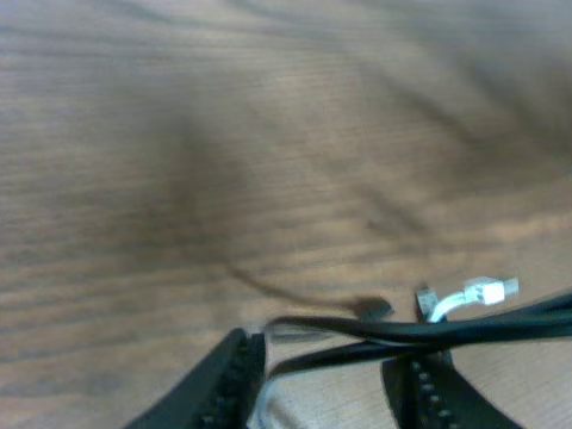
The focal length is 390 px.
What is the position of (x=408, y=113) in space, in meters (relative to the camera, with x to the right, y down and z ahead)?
(0.096, -0.079, 0.296)

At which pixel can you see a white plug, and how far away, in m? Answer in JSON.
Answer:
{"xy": [484, 290], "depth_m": 0.260}

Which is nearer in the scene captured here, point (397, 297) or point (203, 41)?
point (397, 297)

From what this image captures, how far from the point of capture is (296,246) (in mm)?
242

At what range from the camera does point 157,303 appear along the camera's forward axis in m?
0.216

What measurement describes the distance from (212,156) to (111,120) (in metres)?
0.062

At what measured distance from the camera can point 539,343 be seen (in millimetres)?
256

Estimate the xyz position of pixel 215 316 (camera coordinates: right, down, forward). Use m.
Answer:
(-0.039, 0.057, 0.220)

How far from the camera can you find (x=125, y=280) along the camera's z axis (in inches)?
8.52

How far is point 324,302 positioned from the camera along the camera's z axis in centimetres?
23.5

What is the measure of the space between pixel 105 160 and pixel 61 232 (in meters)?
0.047

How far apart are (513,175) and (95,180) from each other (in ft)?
0.991

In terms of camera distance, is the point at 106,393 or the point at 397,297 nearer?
the point at 106,393

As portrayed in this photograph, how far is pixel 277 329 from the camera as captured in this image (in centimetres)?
22.4

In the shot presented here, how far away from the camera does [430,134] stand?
29.5cm

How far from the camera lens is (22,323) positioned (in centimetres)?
20.1

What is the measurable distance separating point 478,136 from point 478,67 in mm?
75

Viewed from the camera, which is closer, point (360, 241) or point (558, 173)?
point (360, 241)
